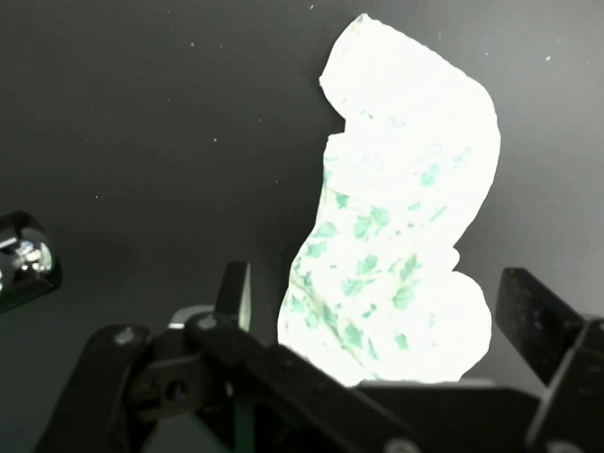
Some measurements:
Out of the spot at (x=77, y=196) and the spot at (x=285, y=394), which one is the farther away?
A: the spot at (x=77, y=196)
B: the spot at (x=285, y=394)
A
what depth is the spot at (x=87, y=258) at
A: 0.310 m
B: 0.437 m
A
Distance of the spot at (x=139, y=64) from the lens?
A: 0.273 m
B: 0.190 m
A
the depth at the spot at (x=515, y=290)?
A: 0.262 m
B: 0.149 m
B
distance camera the spot at (x=345, y=368)
A: 0.312 m
B: 0.127 m
C: 0.199 m
D: 0.491 m
A
Depth reading at the spot at (x=552, y=198)?
A: 0.536 m
B: 0.285 m
B
